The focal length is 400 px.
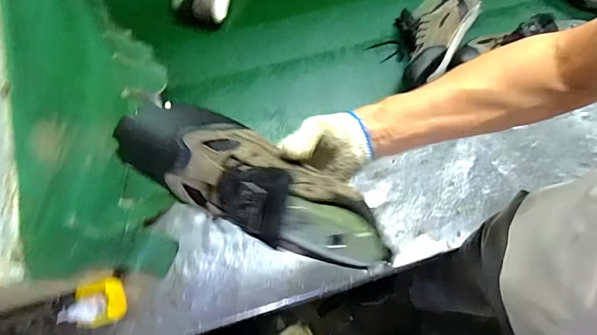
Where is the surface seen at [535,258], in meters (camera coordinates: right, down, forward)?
(0.285, 0.110, 0.488)

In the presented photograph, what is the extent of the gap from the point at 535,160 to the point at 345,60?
44.4 centimetres

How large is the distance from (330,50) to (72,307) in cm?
70.2

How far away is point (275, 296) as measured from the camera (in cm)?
73.8

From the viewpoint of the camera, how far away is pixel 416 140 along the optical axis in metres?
0.488

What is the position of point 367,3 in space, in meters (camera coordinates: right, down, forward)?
(0.156, -0.371, 0.917)

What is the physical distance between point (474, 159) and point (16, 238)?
750mm

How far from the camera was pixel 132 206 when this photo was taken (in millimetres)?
690

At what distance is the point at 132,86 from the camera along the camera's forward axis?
760 millimetres

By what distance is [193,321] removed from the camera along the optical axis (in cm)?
70.5

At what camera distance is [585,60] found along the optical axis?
385mm

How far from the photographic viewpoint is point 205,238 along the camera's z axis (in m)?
0.745

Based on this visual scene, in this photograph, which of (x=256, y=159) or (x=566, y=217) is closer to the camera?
(x=256, y=159)

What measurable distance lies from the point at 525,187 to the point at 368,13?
1.624 ft

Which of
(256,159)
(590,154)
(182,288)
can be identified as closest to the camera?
(256,159)

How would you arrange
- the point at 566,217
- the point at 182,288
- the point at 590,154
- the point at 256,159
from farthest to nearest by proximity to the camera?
the point at 590,154, the point at 182,288, the point at 566,217, the point at 256,159

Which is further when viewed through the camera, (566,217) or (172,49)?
(172,49)

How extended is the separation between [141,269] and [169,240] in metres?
0.066

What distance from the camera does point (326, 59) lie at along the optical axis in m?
0.910

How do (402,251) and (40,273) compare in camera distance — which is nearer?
(40,273)

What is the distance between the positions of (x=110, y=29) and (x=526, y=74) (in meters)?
0.723

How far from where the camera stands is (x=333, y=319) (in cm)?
129.9

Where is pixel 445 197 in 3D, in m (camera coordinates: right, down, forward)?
(0.286, 0.059, 0.784)
